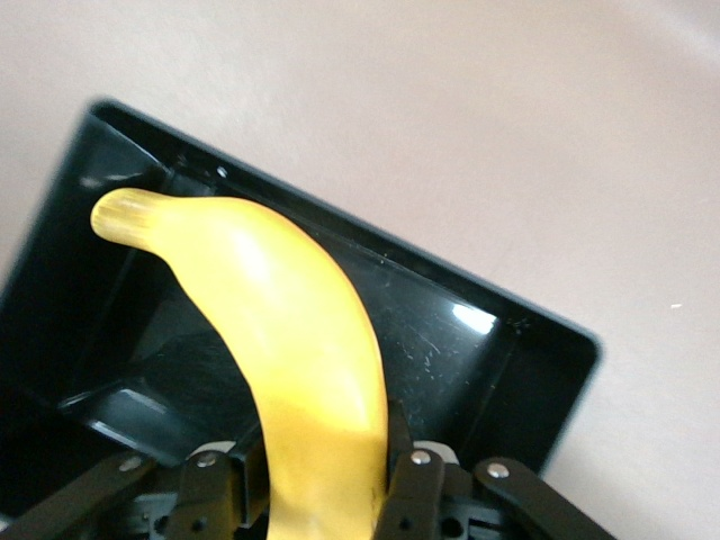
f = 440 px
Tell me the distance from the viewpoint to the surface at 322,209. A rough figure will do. 25 centimetres
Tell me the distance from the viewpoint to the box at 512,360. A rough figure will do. 33 centimetres
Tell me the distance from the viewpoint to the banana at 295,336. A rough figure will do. 12 centimetres
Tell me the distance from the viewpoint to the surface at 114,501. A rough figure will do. 10 centimetres
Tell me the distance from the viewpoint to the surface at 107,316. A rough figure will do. 34 centimetres
